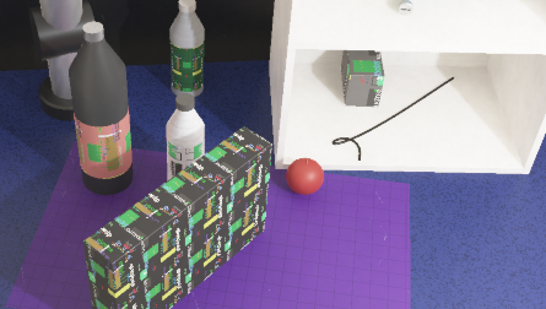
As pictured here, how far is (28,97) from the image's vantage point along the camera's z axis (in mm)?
1577

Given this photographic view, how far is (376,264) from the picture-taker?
1.337 meters

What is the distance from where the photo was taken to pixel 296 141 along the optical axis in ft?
4.982

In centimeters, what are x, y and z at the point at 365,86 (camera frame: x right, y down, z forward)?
(16.9, -12.6, 156.9)

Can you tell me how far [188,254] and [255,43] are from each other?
0.682 meters

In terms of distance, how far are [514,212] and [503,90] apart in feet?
0.933

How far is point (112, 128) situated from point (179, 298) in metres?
0.289

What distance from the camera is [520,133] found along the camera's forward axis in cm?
152.7

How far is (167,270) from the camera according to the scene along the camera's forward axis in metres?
1.176

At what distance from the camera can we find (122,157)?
1.364 meters

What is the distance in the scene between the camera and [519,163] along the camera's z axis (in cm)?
151.6

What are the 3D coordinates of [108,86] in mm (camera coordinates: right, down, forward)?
(-248, -103, 1251)

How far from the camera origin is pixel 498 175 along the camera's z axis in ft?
4.946

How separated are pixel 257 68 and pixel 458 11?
1.487 ft

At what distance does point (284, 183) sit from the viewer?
1.456 metres

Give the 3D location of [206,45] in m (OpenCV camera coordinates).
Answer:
(-0.139, -0.226, 1.748)
